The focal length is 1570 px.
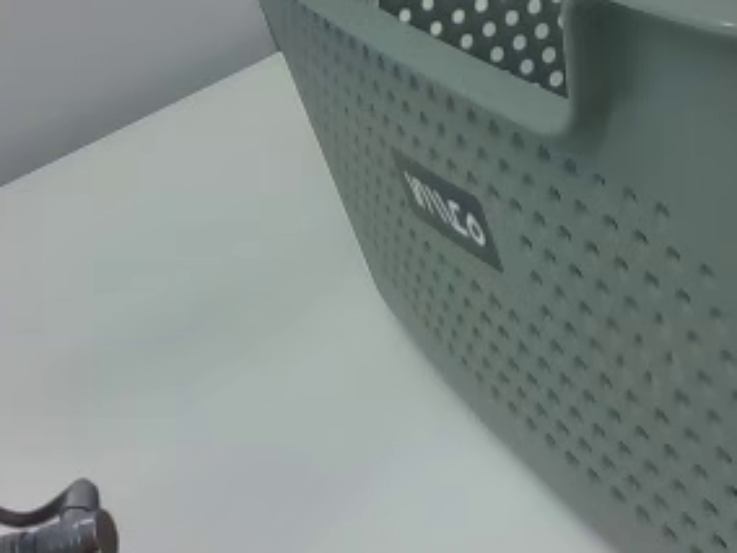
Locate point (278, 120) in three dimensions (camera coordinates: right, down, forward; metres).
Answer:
(-0.041, -0.072, 0.726)

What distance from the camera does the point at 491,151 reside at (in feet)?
1.14

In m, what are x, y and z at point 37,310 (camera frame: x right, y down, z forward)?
(-0.136, 0.014, 0.645)

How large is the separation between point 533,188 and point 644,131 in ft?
0.21

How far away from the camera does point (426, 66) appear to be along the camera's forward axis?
13.60 inches

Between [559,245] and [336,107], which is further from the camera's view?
[336,107]

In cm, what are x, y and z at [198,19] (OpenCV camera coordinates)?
(-8.7, -13.1, 79.8)

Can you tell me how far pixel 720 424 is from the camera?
321mm

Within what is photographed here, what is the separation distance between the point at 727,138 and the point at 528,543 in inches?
8.13

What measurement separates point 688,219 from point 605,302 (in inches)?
2.19

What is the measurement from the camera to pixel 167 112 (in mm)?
779

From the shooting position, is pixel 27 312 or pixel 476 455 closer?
pixel 476 455

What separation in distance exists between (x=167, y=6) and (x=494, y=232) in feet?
1.49

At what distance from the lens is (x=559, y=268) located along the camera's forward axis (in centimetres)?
34.7

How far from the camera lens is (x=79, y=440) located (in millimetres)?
554

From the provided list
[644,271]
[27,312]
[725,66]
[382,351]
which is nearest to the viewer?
[725,66]

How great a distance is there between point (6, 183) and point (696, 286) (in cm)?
56.3

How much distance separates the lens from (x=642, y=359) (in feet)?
1.10

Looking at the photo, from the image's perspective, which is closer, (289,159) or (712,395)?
(712,395)

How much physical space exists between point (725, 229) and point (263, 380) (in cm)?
29.4

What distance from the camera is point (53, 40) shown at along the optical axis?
77.4cm

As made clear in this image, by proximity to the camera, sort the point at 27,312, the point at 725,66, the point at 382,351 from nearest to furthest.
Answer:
the point at 725,66 → the point at 382,351 → the point at 27,312

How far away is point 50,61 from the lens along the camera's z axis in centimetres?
77.7
